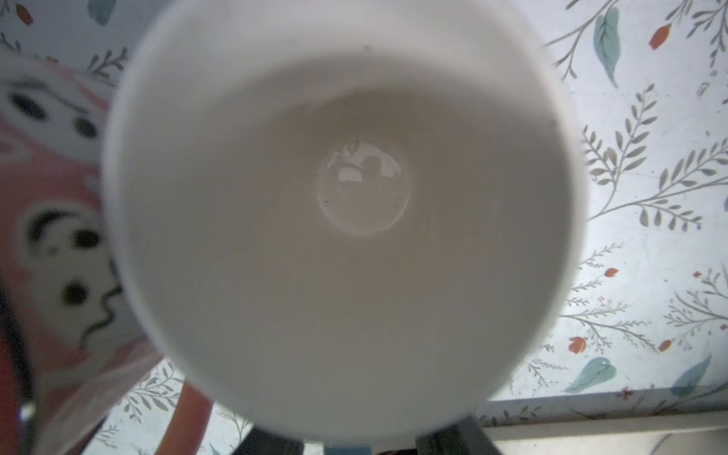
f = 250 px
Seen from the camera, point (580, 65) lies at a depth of 126 mm.
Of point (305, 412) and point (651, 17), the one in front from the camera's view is point (305, 412).
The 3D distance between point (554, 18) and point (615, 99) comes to 50 mm.
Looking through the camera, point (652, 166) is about 135 mm away.
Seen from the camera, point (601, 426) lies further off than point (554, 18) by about 40 mm.
